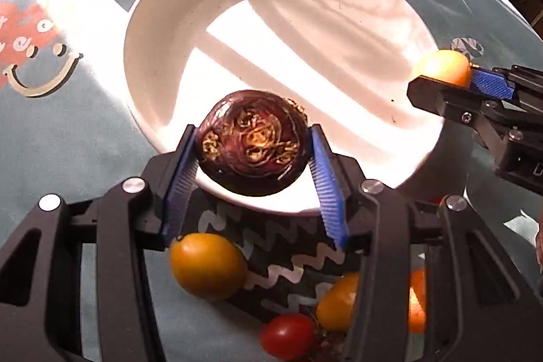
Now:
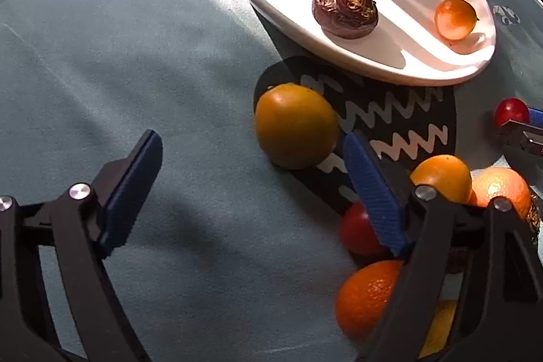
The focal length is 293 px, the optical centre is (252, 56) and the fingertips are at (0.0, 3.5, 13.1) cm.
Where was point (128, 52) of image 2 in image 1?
[60, 192]
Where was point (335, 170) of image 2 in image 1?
[257, 286]
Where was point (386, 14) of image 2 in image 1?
[316, 104]
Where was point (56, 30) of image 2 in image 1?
out of view
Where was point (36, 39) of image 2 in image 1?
out of view
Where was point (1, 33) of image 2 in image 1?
out of view
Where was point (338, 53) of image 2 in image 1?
[243, 204]
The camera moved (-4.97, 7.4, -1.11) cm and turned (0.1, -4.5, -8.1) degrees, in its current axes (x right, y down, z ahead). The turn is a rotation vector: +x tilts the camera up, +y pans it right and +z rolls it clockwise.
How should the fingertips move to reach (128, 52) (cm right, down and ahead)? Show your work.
Match in image 1: (60, 192)
Lens distortion: too large to triangulate
Depth by eye ~ 16.9 cm
Right of the camera ~ -7.6 cm
Down from the camera ~ -0.2 cm
From the fingertips = (right, down, depth) - fingertips = (-7.6, -0.2, 16.9) - (0.0, 3.5, 13.1) = (-7.6, -3.7, 3.8) cm
Is that point where the fingertips would close? no
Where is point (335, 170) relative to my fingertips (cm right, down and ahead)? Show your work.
Match in image 1: (257, 286)
Lens distortion: too large to triangulate
Depth by eye ~ 14.1 cm
Right of the camera ~ 4.4 cm
Down from the camera ~ 6.0 cm
From the fingertips = (right, down, depth) - fingertips = (4.4, 6.0, 14.1) - (0.0, 3.5, 13.1) = (4.4, 2.5, 1.0) cm
Is that point where the fingertips would close? no
